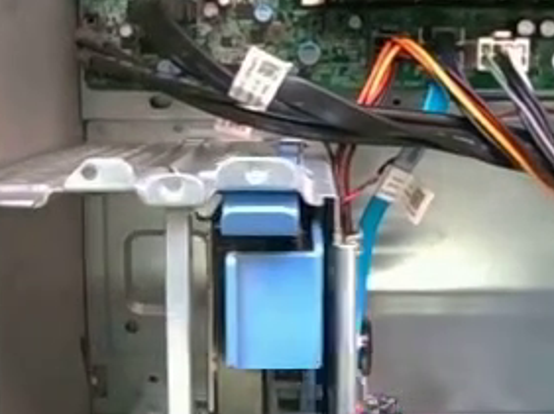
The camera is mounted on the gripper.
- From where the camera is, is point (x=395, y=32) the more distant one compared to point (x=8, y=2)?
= yep
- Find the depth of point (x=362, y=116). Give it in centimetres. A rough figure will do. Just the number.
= 24
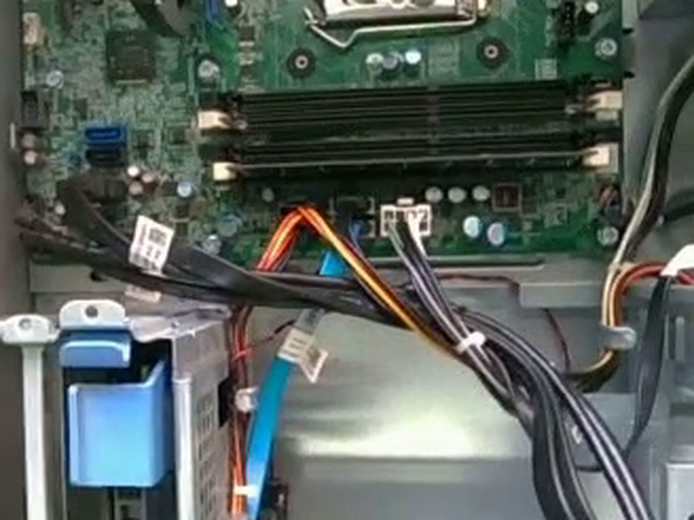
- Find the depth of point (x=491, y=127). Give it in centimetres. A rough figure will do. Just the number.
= 34
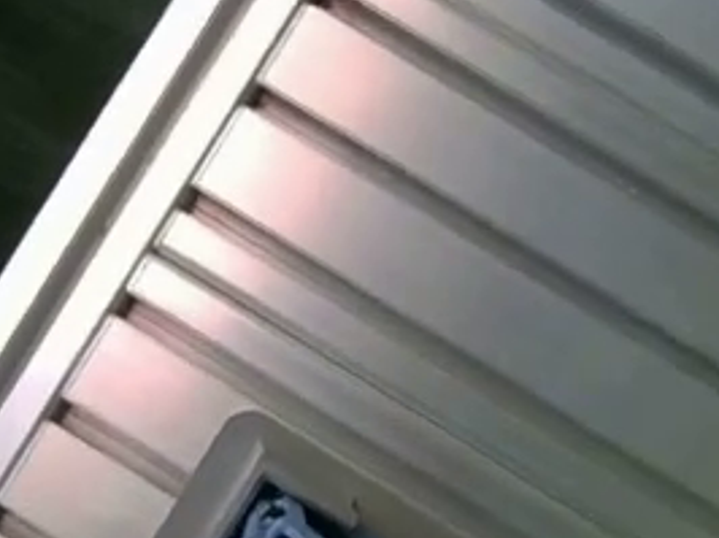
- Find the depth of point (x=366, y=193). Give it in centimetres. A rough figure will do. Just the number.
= 35
